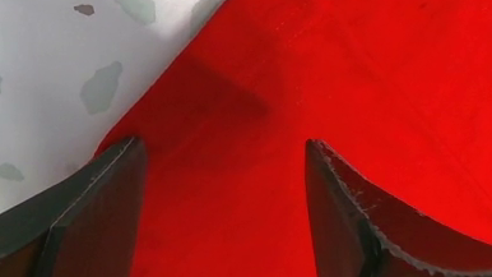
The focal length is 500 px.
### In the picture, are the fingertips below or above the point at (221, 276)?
above

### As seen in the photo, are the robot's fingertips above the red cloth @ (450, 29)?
no

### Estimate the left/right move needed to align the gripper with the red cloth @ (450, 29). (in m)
right: 0.086

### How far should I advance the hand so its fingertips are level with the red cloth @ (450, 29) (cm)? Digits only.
5.7

